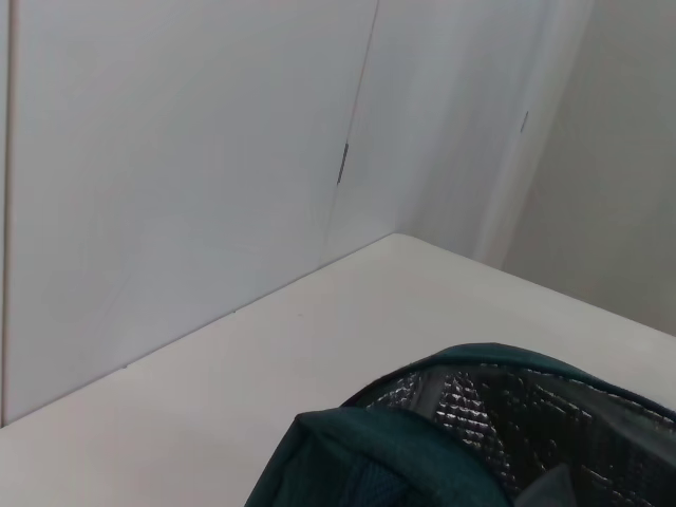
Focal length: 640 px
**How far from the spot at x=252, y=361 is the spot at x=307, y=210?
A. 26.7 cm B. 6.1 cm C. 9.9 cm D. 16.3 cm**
D.

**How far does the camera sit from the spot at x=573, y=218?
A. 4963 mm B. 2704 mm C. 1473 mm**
C.

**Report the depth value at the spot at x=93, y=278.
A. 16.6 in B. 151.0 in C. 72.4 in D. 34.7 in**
A.

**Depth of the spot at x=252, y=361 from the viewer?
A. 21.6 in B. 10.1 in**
A.

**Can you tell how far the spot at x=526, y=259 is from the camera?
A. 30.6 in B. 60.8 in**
B.

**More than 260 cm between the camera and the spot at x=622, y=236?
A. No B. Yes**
A.

